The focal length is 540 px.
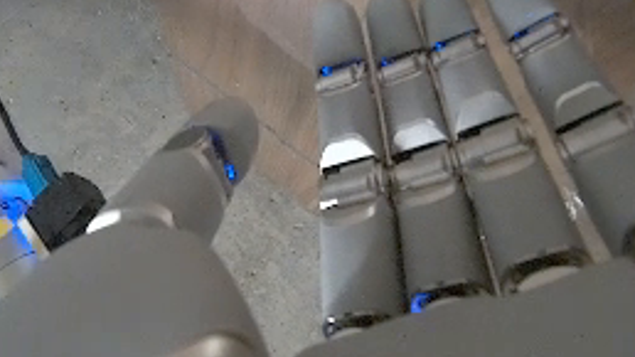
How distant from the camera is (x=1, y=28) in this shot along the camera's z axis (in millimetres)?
748

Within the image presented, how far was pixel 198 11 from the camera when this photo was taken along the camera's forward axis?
0.402 metres

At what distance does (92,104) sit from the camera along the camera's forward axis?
0.751m

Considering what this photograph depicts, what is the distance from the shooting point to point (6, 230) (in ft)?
0.785

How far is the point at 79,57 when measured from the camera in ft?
2.484

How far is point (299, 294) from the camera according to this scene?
757mm

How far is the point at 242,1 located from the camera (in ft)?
1.108

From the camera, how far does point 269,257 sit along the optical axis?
2.497 ft
